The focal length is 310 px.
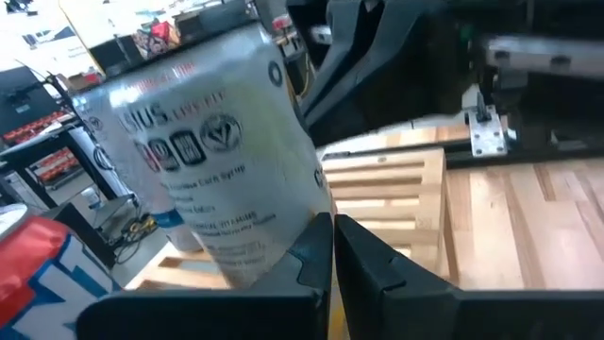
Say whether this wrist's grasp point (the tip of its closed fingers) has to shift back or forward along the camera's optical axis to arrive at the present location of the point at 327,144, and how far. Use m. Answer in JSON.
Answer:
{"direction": "forward", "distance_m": 0.033}

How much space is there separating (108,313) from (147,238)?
2.772 metres

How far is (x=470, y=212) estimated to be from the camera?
1.431 ft

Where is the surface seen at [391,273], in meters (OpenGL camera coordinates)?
(0.018, -0.021, -0.064)

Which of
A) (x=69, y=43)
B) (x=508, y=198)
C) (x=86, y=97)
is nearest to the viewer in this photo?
(x=86, y=97)

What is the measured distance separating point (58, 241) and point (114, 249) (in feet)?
9.332

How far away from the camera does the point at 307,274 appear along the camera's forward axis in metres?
0.063

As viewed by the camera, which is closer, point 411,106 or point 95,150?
point 411,106

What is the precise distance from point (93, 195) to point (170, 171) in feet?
12.166

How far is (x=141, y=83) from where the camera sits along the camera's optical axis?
8.0 cm

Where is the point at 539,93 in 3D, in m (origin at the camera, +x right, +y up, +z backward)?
(0.102, 0.035, -0.131)

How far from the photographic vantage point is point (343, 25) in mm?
154

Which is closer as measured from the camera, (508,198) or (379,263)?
(379,263)

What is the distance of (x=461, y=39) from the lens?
127 mm

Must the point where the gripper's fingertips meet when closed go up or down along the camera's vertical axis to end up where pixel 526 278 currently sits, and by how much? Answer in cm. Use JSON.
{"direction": "down", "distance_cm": 9.5}

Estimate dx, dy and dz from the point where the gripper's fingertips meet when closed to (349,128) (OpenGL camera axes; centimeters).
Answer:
(1.1, 3.9, -3.2)

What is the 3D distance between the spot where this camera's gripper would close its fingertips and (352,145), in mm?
619

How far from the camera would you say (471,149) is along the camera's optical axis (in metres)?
0.534

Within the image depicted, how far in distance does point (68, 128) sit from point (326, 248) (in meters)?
3.404

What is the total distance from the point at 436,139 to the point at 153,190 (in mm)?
550

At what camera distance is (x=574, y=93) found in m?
0.122

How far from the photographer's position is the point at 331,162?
13.31 inches

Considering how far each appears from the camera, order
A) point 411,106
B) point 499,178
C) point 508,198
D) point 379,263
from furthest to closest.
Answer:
point 499,178 → point 508,198 → point 411,106 → point 379,263

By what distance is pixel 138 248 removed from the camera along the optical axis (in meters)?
2.380

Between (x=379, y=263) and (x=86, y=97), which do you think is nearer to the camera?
(x=379, y=263)

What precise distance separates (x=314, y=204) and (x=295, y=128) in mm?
28

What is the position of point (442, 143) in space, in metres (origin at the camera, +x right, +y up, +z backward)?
(0.262, 0.057, -0.582)
